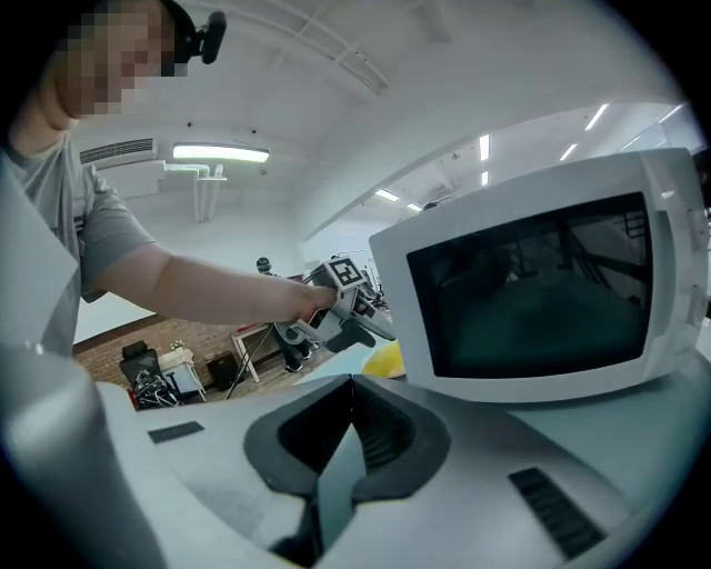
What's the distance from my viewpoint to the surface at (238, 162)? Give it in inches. ~72.4 inches
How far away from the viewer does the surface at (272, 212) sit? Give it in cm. ~308.4 centimetres
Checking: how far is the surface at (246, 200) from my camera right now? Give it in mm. ~2644 millimetres
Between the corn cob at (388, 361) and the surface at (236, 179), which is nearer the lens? the corn cob at (388, 361)
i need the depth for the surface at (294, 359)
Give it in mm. ~2132 millimetres
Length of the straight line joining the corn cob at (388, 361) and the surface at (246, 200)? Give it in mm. ~3668 millimetres
